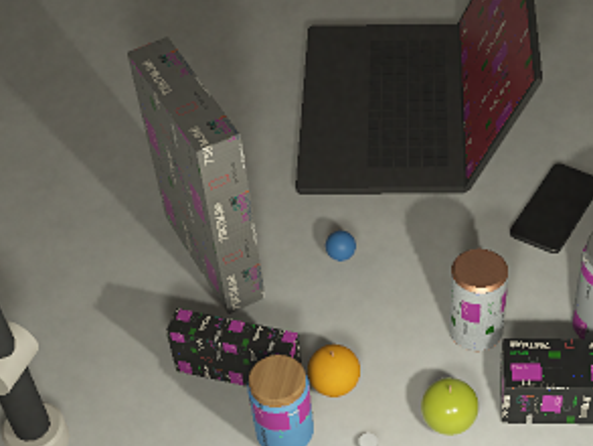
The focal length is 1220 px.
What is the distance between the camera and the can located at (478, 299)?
1.39 metres
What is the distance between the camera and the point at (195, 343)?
1.42 metres
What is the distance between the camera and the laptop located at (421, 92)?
1.76 metres
